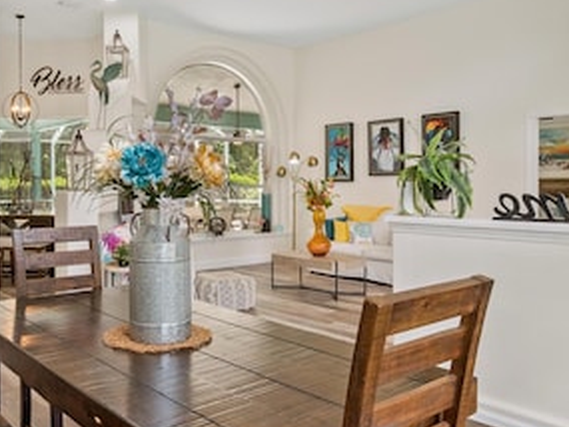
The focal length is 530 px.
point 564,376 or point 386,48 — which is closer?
point 564,376

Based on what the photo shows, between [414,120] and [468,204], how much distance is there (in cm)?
492

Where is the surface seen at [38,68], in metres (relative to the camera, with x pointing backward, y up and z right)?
(-7.41, 2.16, -3.67)

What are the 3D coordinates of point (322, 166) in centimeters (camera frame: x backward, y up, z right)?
(-860, 76, 54)

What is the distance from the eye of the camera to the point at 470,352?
1303 mm

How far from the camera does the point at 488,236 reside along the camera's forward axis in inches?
110

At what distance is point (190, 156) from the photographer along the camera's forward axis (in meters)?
1.64

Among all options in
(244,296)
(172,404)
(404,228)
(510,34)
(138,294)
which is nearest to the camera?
(172,404)

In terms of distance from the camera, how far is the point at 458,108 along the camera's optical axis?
279 inches

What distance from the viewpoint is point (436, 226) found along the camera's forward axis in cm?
297

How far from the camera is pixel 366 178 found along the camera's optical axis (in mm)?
8102

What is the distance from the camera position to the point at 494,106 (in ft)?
22.2

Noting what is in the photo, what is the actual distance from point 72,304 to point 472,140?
19.7ft

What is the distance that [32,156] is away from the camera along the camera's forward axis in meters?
8.11

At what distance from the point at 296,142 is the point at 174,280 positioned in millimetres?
7424

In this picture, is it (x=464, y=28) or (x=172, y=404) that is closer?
(x=172, y=404)

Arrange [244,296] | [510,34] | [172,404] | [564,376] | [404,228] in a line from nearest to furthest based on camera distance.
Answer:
[172,404], [564,376], [404,228], [244,296], [510,34]

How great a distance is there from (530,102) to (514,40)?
2.50ft

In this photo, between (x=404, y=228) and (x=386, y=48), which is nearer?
(x=404, y=228)

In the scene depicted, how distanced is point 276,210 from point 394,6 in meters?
3.51

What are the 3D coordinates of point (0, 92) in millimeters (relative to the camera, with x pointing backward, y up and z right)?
(-7239, 1775, -4171)

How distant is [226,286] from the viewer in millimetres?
4770

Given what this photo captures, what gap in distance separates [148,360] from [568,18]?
6279mm
